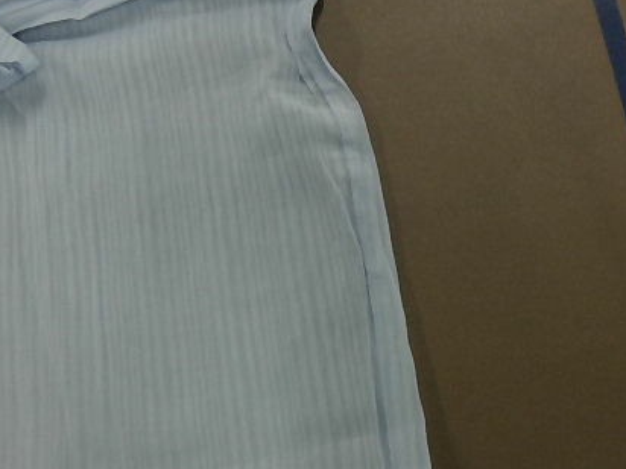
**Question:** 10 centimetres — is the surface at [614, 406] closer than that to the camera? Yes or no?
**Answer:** No

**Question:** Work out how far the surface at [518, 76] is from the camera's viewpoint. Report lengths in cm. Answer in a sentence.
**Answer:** The distance between the lens and the surface at [518, 76] is 30.9 centimetres.

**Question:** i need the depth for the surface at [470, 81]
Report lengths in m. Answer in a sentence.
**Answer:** The camera is separated from the surface at [470, 81] by 0.313 metres.

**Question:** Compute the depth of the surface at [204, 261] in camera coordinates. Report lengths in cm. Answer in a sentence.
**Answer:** The surface at [204, 261] has a depth from the camera of 31.4 centimetres.

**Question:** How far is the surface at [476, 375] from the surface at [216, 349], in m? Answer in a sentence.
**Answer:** Measured point to point, the surface at [476, 375] and the surface at [216, 349] are 0.109 metres apart.

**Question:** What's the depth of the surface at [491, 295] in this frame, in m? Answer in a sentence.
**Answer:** Along the camera's viewing axis, the surface at [491, 295] is 0.288 metres out.

